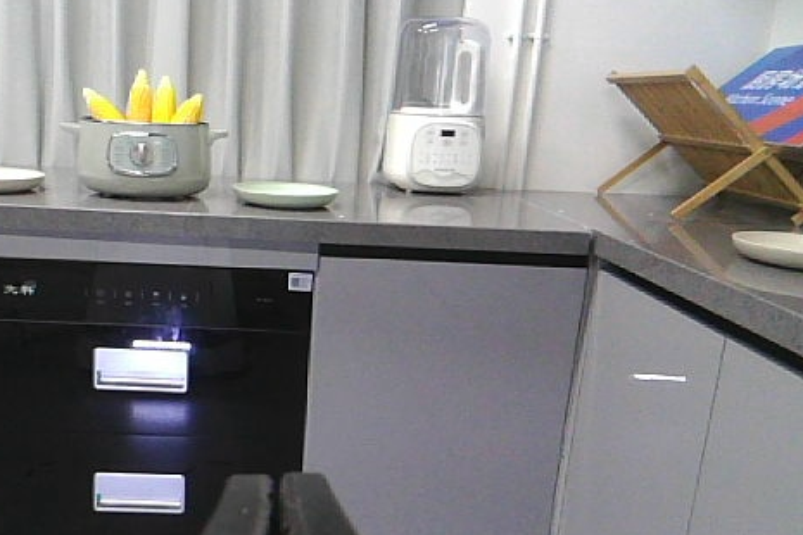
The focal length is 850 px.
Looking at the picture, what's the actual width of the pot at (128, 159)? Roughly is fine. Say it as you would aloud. Thirteen centimetres
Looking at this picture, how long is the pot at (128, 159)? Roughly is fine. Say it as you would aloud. Twenty-four centimetres
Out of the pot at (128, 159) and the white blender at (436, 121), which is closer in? The pot
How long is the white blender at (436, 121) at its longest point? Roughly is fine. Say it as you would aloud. Thirty-six centimetres
